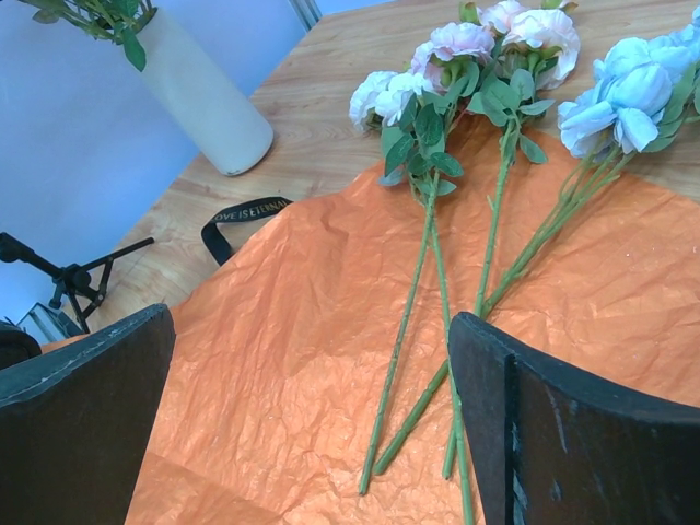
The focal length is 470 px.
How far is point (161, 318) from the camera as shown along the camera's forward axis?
5.35 inches

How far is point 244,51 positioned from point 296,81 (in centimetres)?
16.2

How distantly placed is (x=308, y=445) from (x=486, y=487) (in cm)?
25.5

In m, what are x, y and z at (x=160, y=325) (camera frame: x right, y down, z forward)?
(-0.056, 0.018, 0.135)

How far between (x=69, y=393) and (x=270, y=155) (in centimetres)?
59.2

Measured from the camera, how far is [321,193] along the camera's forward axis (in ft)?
1.777

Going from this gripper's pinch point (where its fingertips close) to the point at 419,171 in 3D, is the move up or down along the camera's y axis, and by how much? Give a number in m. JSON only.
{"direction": "up", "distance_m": 0.098}

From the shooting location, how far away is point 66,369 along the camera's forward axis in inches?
3.52

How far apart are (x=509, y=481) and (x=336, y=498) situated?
0.806 ft

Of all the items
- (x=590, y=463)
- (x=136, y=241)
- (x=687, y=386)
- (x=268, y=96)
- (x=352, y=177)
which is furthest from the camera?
(x=268, y=96)

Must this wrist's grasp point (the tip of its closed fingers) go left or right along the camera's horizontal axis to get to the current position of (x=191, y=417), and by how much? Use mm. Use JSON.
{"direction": "left", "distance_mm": 129}

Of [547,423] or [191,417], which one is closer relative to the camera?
[547,423]

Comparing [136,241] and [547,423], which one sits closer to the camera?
[547,423]

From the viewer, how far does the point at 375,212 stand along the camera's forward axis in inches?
18.66

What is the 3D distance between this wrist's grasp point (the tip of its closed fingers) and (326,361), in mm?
242

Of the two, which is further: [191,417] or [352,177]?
[352,177]

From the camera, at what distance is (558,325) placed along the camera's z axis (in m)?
0.319

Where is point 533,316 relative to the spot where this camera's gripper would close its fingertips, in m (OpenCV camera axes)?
(0.139, 0.020, 0.181)

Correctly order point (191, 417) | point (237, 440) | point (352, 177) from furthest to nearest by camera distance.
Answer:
point (352, 177) > point (191, 417) > point (237, 440)

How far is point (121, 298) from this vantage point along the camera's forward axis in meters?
0.605

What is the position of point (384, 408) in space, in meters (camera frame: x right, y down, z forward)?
(0.024, 0.103, 0.332)

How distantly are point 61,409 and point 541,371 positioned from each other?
9.2 cm

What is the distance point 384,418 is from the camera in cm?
33.5

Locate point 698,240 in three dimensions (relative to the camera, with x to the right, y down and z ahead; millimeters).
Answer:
(226, -15, 313)

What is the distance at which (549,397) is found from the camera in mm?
81

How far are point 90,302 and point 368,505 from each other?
19.50 inches

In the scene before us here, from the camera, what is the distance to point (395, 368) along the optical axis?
347 mm
